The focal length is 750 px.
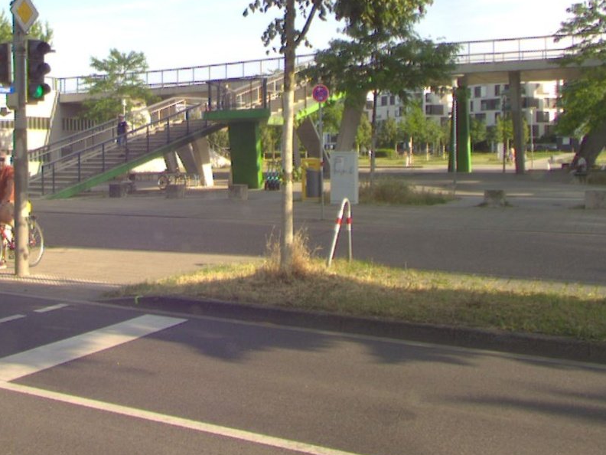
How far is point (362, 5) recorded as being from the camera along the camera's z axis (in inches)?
335

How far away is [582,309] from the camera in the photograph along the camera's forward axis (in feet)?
26.4

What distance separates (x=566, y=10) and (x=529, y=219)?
67.5ft

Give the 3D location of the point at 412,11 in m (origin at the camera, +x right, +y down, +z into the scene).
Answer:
(1.23, -2.41, 9.06)

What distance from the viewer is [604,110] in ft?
114

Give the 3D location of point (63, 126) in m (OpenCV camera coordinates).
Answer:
(-19.70, -7.94, 59.65)

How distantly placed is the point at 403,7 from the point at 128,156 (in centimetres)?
2328

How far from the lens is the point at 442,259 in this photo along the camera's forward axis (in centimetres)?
1341

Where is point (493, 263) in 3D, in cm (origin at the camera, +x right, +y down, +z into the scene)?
(289, 53, 1293)

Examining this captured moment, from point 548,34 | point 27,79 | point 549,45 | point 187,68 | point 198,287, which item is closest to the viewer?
point 198,287

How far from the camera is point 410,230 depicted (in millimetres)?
17311

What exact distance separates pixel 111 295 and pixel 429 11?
501cm

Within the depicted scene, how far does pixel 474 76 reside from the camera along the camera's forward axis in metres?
46.6

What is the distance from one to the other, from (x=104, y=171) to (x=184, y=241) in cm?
1462

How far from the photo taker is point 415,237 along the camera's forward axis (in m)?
16.1

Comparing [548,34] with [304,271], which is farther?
[548,34]

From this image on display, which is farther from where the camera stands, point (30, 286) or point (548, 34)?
point (548, 34)

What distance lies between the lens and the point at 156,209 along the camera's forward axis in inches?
860

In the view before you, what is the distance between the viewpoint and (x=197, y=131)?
33.2 m

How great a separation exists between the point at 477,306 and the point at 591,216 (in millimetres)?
13271

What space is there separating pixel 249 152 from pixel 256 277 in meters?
24.4

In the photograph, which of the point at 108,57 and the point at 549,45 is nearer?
the point at 549,45

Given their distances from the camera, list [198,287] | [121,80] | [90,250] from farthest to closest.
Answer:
1. [121,80]
2. [90,250]
3. [198,287]
